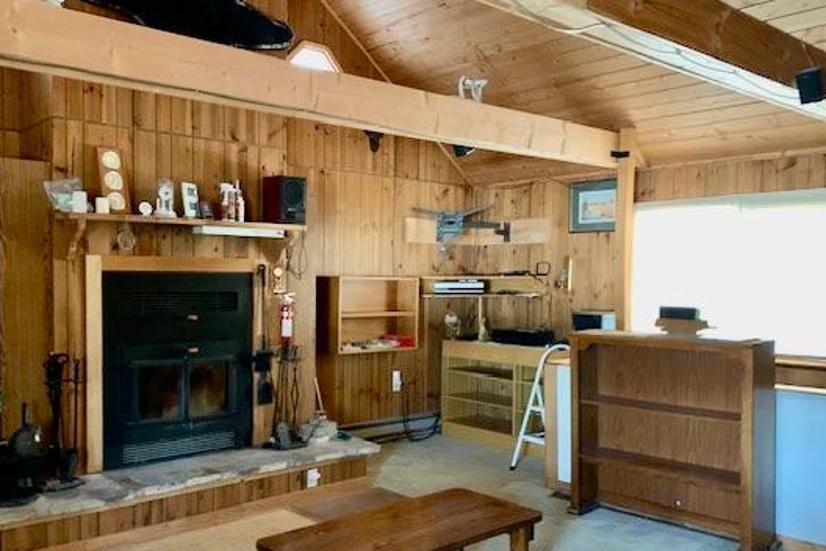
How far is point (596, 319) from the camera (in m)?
5.559
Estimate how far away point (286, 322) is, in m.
5.086
